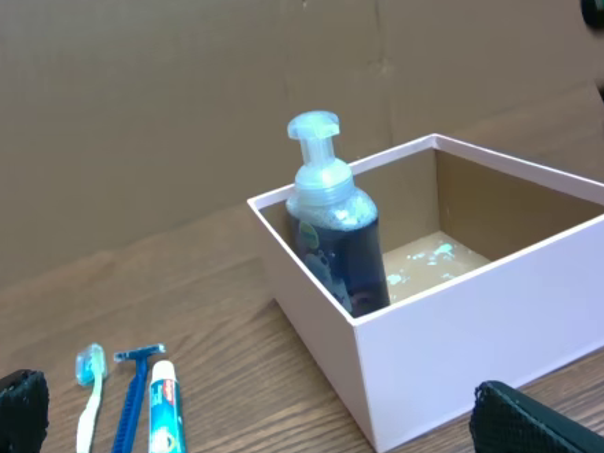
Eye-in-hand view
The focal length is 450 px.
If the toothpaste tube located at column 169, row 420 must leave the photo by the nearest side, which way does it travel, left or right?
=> Left
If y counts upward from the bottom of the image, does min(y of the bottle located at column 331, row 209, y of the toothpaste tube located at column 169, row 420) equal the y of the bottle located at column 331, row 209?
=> No
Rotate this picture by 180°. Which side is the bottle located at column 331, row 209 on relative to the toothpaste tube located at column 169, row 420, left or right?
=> Left
